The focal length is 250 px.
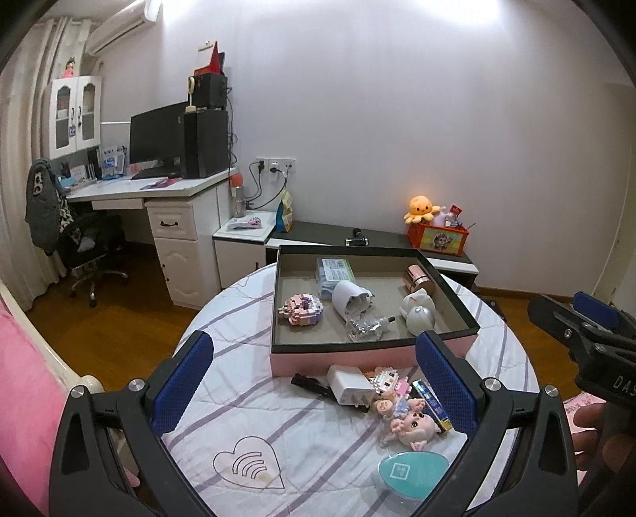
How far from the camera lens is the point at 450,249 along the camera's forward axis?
1.26 metres

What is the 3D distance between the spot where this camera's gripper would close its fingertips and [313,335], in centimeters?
21.2

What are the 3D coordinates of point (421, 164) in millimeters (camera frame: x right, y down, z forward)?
(641, -571, 1259)

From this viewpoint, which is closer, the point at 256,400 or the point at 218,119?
the point at 256,400

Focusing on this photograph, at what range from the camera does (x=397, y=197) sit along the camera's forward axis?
137.8cm

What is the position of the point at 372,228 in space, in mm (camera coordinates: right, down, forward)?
(379, -207, 1493)

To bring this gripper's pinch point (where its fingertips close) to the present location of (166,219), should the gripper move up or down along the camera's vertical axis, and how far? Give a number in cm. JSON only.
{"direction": "up", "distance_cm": 24.0}

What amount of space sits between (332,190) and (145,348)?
1398mm

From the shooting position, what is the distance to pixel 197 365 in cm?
8.7

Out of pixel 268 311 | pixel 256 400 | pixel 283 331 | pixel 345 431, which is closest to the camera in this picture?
pixel 345 431

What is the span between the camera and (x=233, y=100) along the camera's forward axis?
1.20 meters

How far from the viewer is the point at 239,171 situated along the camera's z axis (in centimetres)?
140.2

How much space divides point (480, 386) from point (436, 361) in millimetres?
24

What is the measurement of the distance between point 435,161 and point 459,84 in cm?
55.0

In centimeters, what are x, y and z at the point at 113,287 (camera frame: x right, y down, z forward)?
(-148.5, 19.6, 137.9)

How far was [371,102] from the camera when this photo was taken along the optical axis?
3.708 feet

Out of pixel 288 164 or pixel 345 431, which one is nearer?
pixel 345 431

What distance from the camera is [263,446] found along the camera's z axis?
0.19 m

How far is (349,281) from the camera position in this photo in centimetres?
36.5

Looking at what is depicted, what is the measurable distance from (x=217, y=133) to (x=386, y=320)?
128.4 cm

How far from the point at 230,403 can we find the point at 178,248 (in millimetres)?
1085

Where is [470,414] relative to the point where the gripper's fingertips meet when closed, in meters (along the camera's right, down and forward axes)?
(0.051, 0.014, -0.076)

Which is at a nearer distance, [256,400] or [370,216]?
[256,400]

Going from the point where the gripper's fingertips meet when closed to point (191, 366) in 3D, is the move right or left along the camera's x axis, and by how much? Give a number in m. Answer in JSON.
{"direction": "left", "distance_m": 0.048}

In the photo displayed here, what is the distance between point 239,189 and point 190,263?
524mm

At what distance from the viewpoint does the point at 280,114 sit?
1225 millimetres

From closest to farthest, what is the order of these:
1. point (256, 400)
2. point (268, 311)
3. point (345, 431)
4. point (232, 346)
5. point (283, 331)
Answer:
point (345, 431) < point (256, 400) < point (232, 346) < point (283, 331) < point (268, 311)
